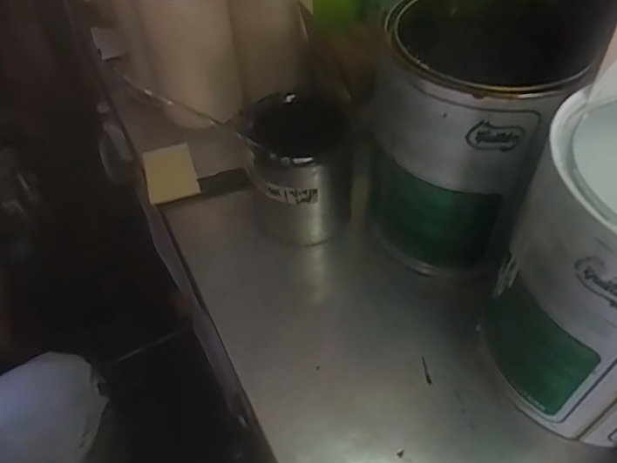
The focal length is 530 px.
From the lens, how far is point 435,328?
1.496 ft

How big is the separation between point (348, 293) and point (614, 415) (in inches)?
8.86

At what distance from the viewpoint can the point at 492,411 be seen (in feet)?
1.32

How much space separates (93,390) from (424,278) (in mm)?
884

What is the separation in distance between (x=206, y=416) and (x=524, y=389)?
3.939 feet

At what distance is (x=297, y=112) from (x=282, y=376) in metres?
0.24

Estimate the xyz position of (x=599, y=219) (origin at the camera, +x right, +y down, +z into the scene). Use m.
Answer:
(0.144, -0.006, 0.263)

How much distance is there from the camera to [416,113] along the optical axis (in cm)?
37.4

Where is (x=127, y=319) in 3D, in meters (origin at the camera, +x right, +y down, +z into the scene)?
(-0.529, 0.259, 1.554)

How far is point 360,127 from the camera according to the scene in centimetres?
45.1

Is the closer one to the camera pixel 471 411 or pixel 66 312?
pixel 471 411

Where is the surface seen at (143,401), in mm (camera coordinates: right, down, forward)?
(-458, 473, 1473)

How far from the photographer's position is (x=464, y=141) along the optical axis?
360mm

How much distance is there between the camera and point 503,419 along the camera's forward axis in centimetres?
39.9

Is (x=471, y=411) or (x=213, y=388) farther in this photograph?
(x=213, y=388)

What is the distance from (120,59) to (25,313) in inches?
39.51

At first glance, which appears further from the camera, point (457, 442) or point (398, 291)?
point (398, 291)

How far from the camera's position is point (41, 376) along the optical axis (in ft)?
3.69

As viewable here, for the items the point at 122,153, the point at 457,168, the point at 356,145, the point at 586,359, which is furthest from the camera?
the point at 122,153

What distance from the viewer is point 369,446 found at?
0.40 meters

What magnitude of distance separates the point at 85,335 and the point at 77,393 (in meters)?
0.45

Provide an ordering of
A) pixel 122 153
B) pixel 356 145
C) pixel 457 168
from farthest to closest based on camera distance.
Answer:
pixel 122 153 > pixel 356 145 > pixel 457 168

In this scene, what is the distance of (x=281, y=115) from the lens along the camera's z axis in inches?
19.42
